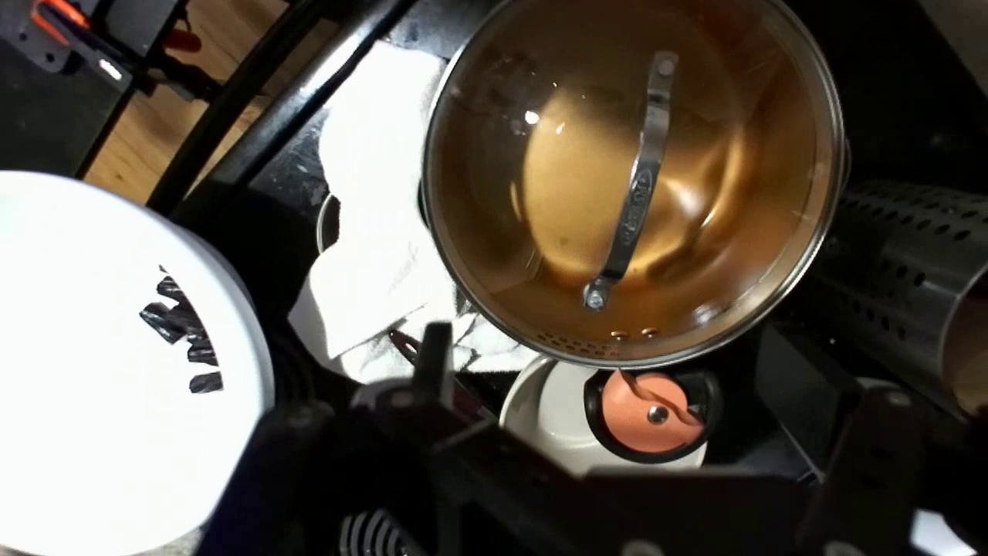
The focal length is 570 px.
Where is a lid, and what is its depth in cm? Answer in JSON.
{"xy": [637, 194], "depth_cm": 26.0}
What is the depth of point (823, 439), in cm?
13.0
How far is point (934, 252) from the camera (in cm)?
29.2
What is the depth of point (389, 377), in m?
0.475
